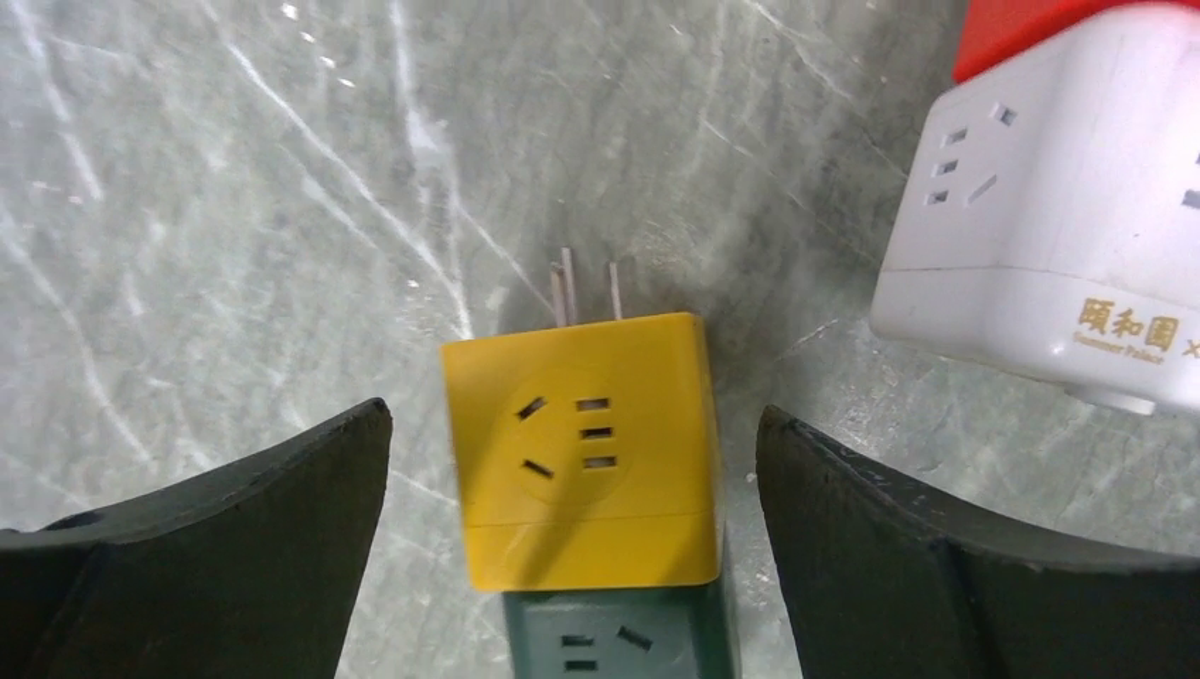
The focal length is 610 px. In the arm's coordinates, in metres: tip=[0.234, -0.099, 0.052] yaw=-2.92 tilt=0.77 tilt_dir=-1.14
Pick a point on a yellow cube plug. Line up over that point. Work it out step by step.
Yellow cube plug: at (580, 399)
Where the gripper would land: (573, 414)
Gap right in the picture ≈ 0.005 m
Gap up in the picture ≈ 0.007 m
Picture right, in the arm's axes = (cos(yaw), sin(yaw)) = (cos(-2.92), sin(-2.92)) = (-0.976, -0.220)
Picture up, in the arm's axes = (-sin(yaw), cos(yaw)) = (0.220, -0.976)
Move = gap right × picture right + gap up × picture up = 0.005 × (-0.976, -0.220) + 0.007 × (0.220, -0.976) = (-0.003, -0.008) m
New position = tip + move = (0.234, -0.099) + (-0.003, -0.008) = (0.231, -0.107) m
Distance to move = √((-0.003)² + (-0.008)²) = 0.009 m
Already lined up (within 0.02 m)? 0.009 < 0.02, so yes
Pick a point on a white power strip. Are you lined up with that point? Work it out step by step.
White power strip: at (1039, 276)
Where the gripper would land: (573, 414)
Gap right in the picture ≈ 0.084 m
Gap up in the picture ≈ 0.036 m
Picture right, in the arm's axes = (cos(yaw), sin(yaw)) = (cos(-2.92), sin(-2.92)) = (-0.976, -0.220)
Picture up, in the arm's axes = (-sin(yaw), cos(yaw)) = (0.220, -0.976)
Move = gap right × picture right + gap up × picture up = 0.084 × (-0.976, -0.220) + 0.036 × (0.220, -0.976) = (-0.074, -0.054) m
New position = tip + move = (0.234, -0.099) + (-0.074, -0.054) = (0.160, -0.153) m
Distance to move = √((-0.074)² + (-0.054)²) = 0.092 m
Lined up (within 0.02 m)? 0.092 ≥ 0.02, so no
